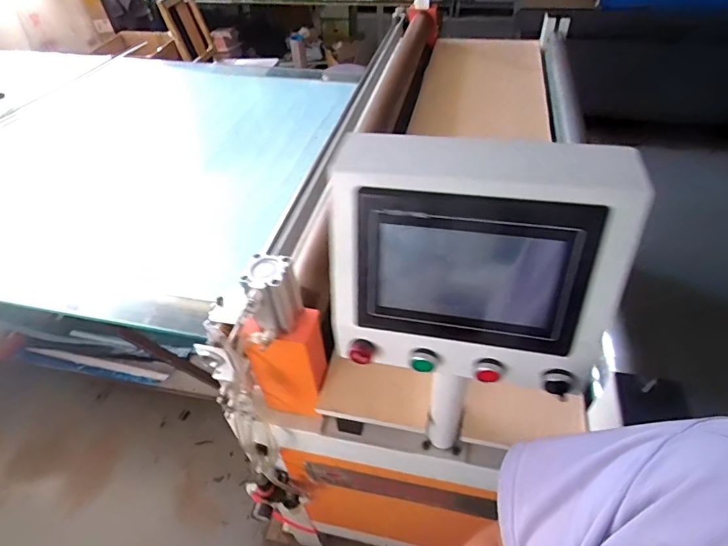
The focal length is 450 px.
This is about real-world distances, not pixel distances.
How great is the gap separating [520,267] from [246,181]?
1.370m

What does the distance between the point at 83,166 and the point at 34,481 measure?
1.032m

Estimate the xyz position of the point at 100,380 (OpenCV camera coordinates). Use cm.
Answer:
(-93.4, 38.1, 157.9)

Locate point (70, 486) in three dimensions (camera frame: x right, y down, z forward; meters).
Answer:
(-0.911, 0.662, 1.382)

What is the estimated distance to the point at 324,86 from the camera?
1.808m

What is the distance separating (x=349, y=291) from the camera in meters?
0.441

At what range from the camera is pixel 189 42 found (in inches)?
95.46

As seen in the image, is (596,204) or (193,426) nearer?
(596,204)

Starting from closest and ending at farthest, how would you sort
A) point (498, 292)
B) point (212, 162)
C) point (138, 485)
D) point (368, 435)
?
1. point (498, 292)
2. point (368, 435)
3. point (138, 485)
4. point (212, 162)

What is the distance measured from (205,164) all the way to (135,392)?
840 millimetres

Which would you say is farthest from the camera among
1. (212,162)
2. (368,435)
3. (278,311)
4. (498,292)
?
(212,162)

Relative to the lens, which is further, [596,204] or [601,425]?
[601,425]

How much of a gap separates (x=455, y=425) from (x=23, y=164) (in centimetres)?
160.3

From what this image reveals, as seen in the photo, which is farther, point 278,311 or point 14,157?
point 14,157

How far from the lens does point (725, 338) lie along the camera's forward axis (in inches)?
53.64

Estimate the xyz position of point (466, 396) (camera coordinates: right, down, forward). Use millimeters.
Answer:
(145, 174, 631)

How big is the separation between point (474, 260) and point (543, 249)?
5.6 cm

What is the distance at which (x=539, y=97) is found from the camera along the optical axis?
125.5 centimetres

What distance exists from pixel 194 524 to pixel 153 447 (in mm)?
292

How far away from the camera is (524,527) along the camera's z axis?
1.107 ft

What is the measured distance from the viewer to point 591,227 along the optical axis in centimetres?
34.7

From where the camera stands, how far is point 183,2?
2.353 metres

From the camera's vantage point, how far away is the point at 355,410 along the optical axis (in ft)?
2.185
